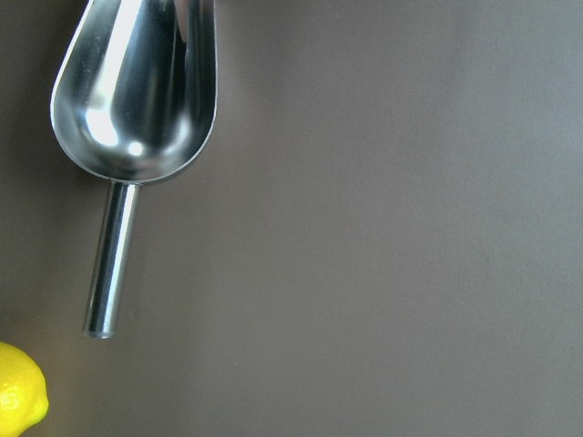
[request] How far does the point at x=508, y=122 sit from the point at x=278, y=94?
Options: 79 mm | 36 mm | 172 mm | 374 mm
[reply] 172 mm
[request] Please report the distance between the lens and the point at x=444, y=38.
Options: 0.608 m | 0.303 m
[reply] 0.303 m
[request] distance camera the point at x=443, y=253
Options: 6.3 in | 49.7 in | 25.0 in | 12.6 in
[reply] 12.6 in
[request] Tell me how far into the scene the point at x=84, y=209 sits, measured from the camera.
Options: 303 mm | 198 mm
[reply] 303 mm
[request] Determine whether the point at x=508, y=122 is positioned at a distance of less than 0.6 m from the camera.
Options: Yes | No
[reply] Yes
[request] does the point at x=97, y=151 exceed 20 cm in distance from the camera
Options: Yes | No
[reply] Yes
